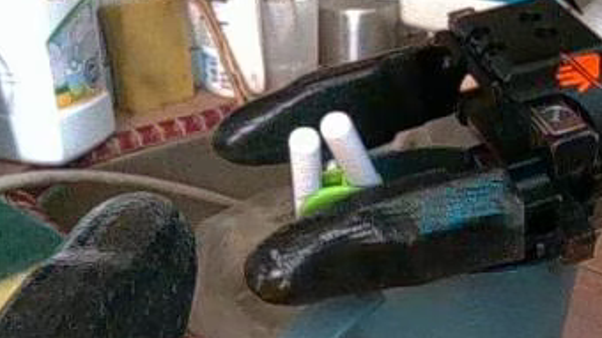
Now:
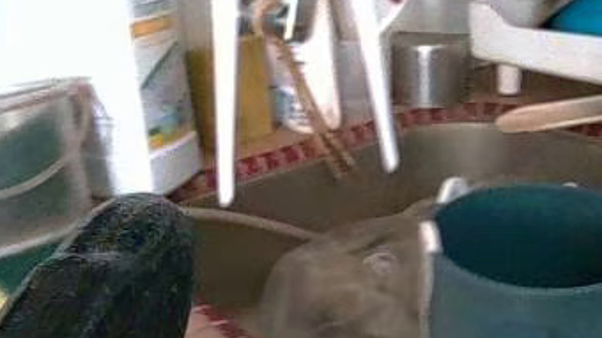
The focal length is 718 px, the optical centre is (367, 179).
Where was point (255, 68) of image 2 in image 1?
[175, 27]
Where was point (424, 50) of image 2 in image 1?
[352, 14]
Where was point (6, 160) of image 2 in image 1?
out of view
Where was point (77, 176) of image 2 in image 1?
out of view
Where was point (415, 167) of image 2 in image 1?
hidden
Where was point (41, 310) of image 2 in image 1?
on the gripper
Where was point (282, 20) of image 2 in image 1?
out of view
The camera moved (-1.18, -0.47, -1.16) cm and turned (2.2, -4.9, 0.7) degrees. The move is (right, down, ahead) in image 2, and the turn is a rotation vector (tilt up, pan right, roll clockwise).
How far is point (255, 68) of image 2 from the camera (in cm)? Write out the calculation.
Match in image 1: (175, 27)
Lens distortion: small
Without the rotation = (175, 27) rotated by (-2.2, 4.9, -0.7) degrees = (239, 60)
Shift in x = 239 − 255 = -16 px
Pixels from centre = 239 − 367 = -128 px
Depth = (focal length × move right − pixels from centre × move ahead) / shift = (718 × (-1.18) − (-128) × (-1.16)) / (-16) = (-847.24 − 148.48) / (-16) = -995.72 / (-16) = 62.2 cm
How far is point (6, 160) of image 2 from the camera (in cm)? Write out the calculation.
Match in image 1: out of view, so can't triangulate
Depth ≈ 42.7 cm
